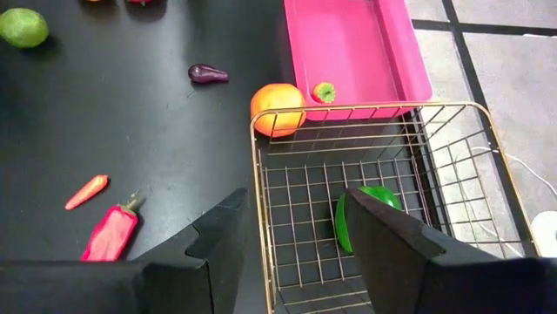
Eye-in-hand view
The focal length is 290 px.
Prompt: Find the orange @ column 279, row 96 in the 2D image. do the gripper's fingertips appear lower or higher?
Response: lower

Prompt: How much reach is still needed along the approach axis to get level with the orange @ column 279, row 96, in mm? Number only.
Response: 266

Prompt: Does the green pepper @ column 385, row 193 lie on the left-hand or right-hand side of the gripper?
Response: right

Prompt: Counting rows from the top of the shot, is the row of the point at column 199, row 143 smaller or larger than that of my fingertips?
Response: smaller

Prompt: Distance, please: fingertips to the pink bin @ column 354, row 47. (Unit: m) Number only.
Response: 0.445

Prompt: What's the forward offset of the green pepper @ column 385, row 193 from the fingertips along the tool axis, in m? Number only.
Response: 0.213

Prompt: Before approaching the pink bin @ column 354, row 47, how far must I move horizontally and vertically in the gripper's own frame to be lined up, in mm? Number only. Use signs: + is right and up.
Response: [122, 57]

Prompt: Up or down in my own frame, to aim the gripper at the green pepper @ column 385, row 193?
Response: down

